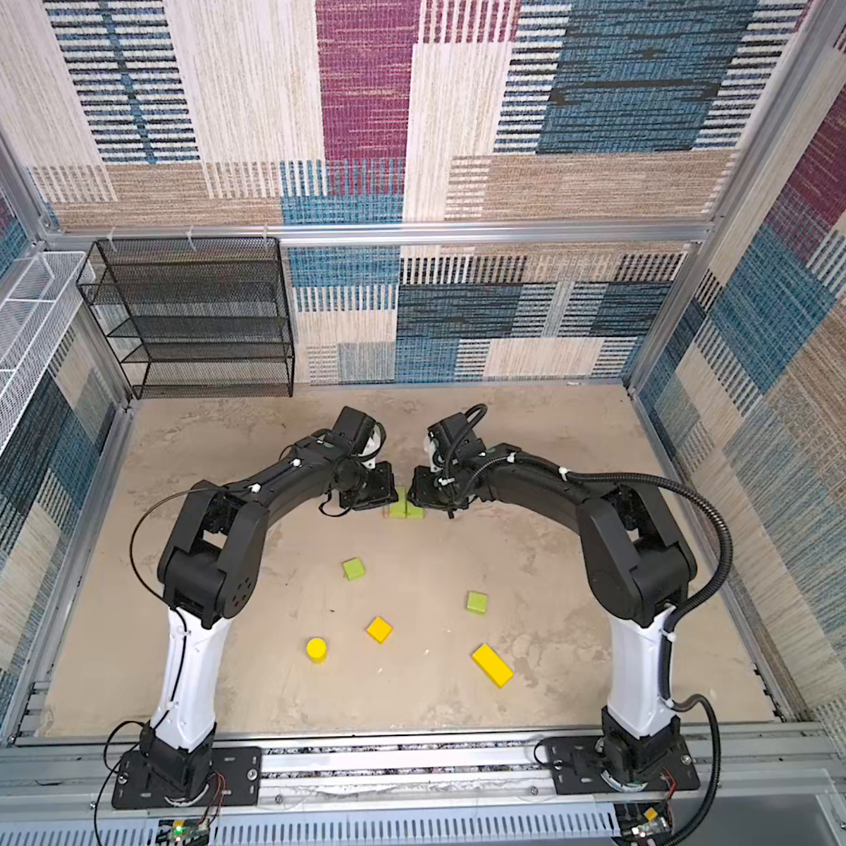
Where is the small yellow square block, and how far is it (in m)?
(379, 629), 0.872 m
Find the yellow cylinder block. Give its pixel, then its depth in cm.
(318, 651), 83.2 cm
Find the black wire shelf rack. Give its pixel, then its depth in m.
(183, 319), 1.126 m
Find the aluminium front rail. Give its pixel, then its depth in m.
(785, 787), 0.739 m
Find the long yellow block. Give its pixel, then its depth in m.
(485, 657), 0.846 m
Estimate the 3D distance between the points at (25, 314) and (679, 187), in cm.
111.9
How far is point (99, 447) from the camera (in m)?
1.17
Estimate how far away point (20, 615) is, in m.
0.89
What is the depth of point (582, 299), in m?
1.11
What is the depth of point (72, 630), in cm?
90.8
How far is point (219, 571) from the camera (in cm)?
56.0
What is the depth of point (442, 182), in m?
0.91
